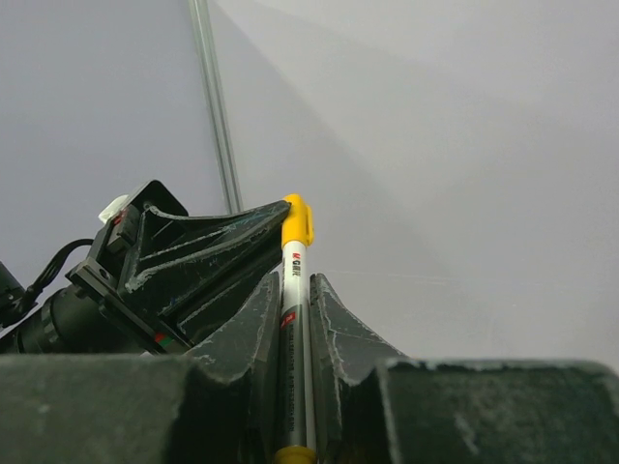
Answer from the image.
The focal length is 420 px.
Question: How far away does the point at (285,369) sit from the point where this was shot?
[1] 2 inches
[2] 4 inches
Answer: 2

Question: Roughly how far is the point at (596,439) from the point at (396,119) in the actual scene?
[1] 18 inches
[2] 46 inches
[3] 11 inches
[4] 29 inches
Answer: 4

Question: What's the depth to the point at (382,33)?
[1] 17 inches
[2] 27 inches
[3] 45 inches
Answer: 2

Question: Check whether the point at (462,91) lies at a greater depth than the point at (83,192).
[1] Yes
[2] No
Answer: 2

